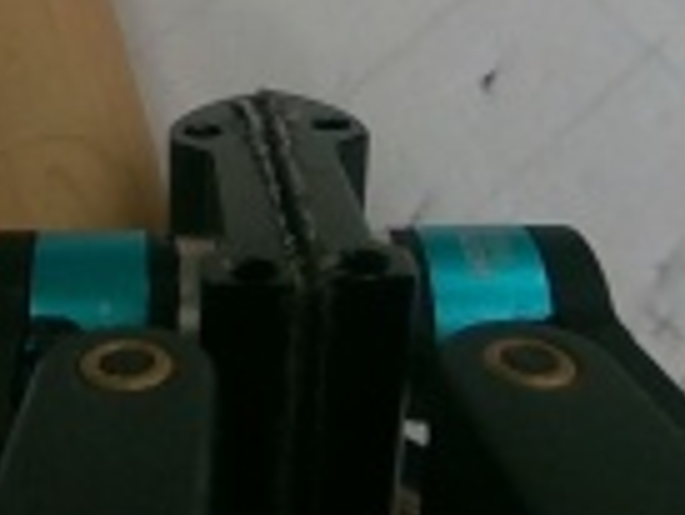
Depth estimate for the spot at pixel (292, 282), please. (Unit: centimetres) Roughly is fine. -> 8
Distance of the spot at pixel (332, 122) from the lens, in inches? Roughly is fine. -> 4
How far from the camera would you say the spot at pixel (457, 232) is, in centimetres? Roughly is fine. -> 9
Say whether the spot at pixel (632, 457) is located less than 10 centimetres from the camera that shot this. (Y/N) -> Y
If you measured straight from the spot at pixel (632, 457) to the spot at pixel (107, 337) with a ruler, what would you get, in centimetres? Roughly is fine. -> 3
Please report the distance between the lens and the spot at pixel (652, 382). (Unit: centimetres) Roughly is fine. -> 8
